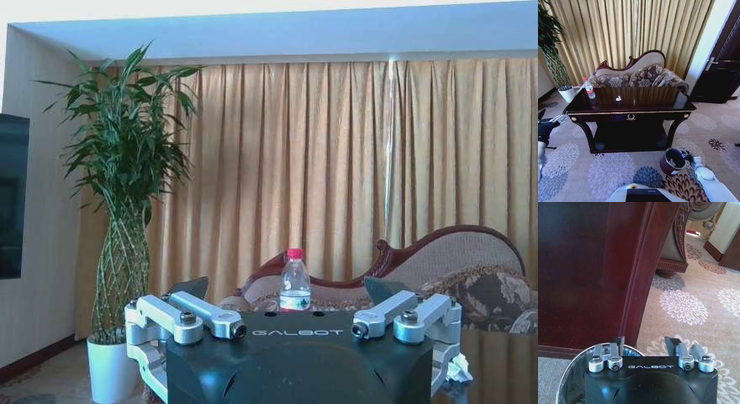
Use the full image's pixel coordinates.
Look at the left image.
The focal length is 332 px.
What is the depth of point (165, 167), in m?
2.21
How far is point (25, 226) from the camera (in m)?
2.26
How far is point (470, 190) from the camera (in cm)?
252.5
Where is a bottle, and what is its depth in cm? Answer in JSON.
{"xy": [294, 280], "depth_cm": 66.1}
